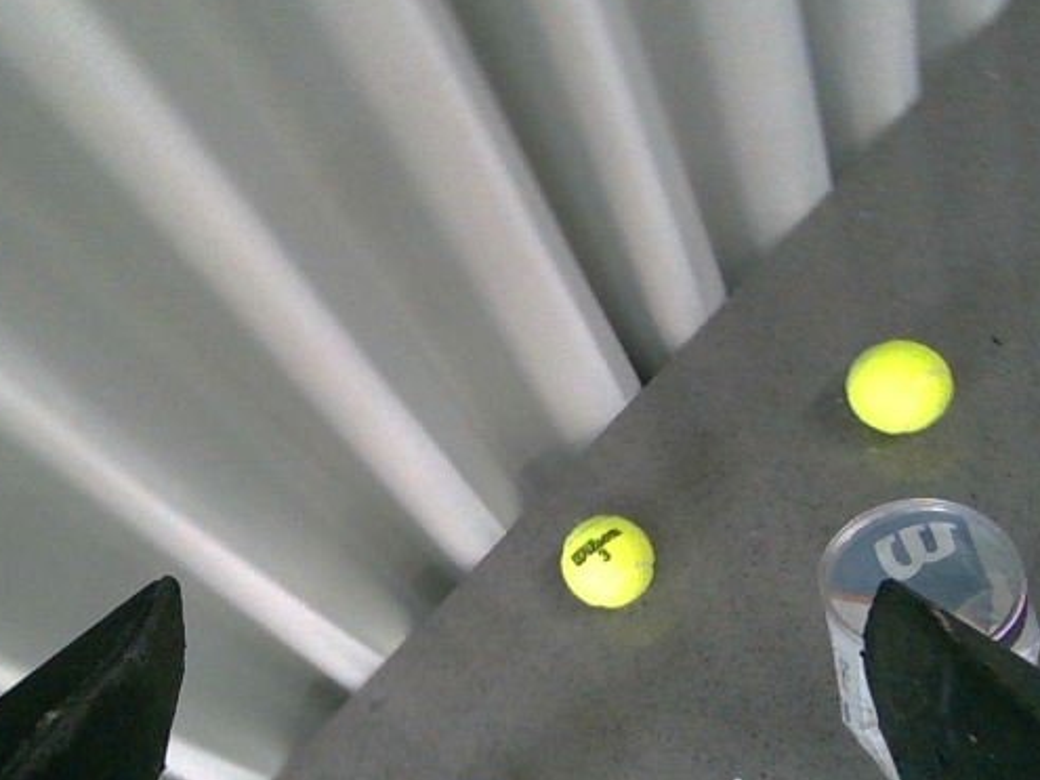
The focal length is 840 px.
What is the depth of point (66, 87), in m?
0.422
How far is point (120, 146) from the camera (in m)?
0.448
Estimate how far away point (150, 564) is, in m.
0.564
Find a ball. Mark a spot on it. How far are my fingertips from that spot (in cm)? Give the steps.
Where the fingertips would meet: at (511, 616), depth ~ 10.2 cm
Ball: at (610, 551), depth ~ 61.6 cm
Forward = object depth - fingertip depth = 61.6 - 10.2 = 51.4 cm
Right of the fingertips ~ 11.7 cm
Down from the fingertips ~ 6.1 cm
Total distance = sqrt(forward**2 + right**2 + down**2) = sqrt(51.4**2 + 11.7**2 + 6.1**2) = 53.1 cm
